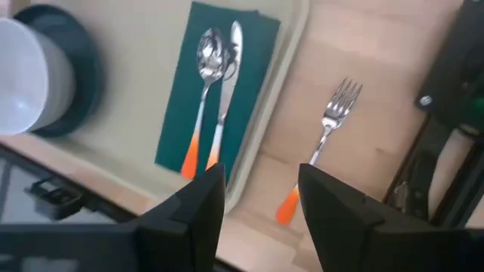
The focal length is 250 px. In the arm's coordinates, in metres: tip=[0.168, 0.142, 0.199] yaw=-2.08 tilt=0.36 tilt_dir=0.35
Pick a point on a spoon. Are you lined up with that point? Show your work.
Spoon: at (212, 57)
Spot straight below the gripper: (294, 128)
Error right in the image ≈ -0.106 m
Error up in the image ≈ 0.090 m
Image right, in the arm's axes = (cos(yaw), sin(yaw)) = (cos(-2.08), sin(-2.08)) = (-0.487, -0.873)
Image up, in the arm's axes = (-sin(yaw), cos(yaw)) = (0.873, -0.487)
Move = error right · image right + error up · image up = -0.106 · (-0.487, -0.873) + 0.090 · (0.873, -0.487) = (0.130, 0.049) m
New position = tip + move = (0.168, 0.142) + (0.130, 0.049) = (0.298, 0.191) m
Distance to move = √(0.130² + 0.049²) = 0.139 m
Lined up (within 0.02 m)? 0.139 ≥ 0.02, so no
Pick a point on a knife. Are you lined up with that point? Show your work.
Knife: at (229, 83)
Spot straight below the gripper: (294, 128)
Error right in the image ≈ -0.084 m
Error up in the image ≈ 0.058 m
Image right, in the arm's axes = (cos(yaw), sin(yaw)) = (cos(-2.08), sin(-2.08)) = (-0.487, -0.873)
Image up, in the arm's axes = (-sin(yaw), cos(yaw)) = (0.873, -0.487)
Move = error right · image right + error up · image up = -0.084 · (-0.487, -0.873) + 0.058 · (0.873, -0.487) = (0.092, 0.045) m
New position = tip + move = (0.168, 0.142) + (0.092, 0.045) = (0.260, 0.187) m
Distance to move = √(0.092² + 0.045²) = 0.102 m
Lined up (within 0.02 m)? 0.102 ≥ 0.02, so no
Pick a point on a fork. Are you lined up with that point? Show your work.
Fork: at (340, 105)
Spot straight below the gripper: (294, 128)
Error right in the image ≈ 0.052 m
Error up in the image ≈ 0.029 m
Image right, in the arm's axes = (cos(yaw), sin(yaw)) = (cos(-2.08), sin(-2.08)) = (-0.487, -0.873)
Image up, in the arm's axes = (-sin(yaw), cos(yaw)) = (0.873, -0.487)
Move = error right · image right + error up · image up = 0.052 · (-0.487, -0.873) + 0.029 · (0.873, -0.487) = (0.000, -0.060) m
New position = tip + move = (0.168, 0.142) + (0.000, -0.060) = (0.168, 0.082) m
Distance to move = √(0.000² + (-0.060)²) = 0.060 m
Lined up (within 0.02 m)? 0.060 ≥ 0.02, so no
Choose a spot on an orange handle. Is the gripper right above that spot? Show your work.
Orange handle: at (286, 211)
Spot straight below the gripper: (294, 128)
Error right in the image ≈ -0.008 m
Error up in the image ≈ -0.110 m
Image right, in the arm's axes = (cos(yaw), sin(yaw)) = (cos(-2.08), sin(-2.08)) = (-0.487, -0.873)
Image up, in the arm's axes = (-sin(yaw), cos(yaw)) = (0.873, -0.487)
Move = error right · image right + error up · image up = -0.008 · (-0.487, -0.873) + (-0.110) · (0.873, -0.487) = (-0.092, 0.061) m
New position = tip + move = (0.168, 0.142) + (-0.092, 0.061) = (0.076, 0.203) m
Distance to move = √((-0.092)² + 0.061²) = 0.110 m
Lined up (within 0.02 m)? 0.110 ≥ 0.02, so no
